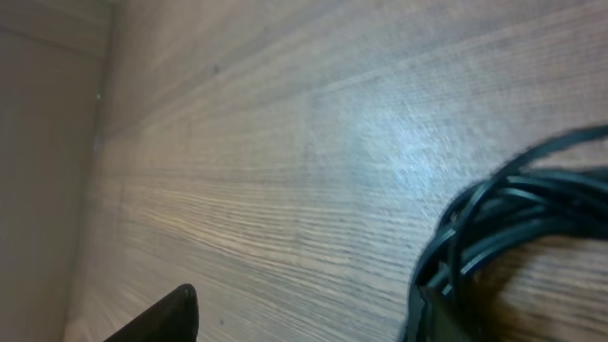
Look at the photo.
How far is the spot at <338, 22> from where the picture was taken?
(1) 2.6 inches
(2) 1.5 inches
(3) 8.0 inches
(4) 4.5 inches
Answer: 3
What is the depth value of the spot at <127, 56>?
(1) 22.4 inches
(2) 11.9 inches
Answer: 1
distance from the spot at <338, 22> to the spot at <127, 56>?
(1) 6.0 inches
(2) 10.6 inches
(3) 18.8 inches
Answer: 3
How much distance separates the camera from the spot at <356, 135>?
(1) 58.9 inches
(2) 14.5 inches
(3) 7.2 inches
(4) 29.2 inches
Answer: 3
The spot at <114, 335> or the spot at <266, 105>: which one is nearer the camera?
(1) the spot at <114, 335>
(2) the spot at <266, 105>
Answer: 1
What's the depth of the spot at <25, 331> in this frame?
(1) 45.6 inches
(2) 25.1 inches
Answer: 2
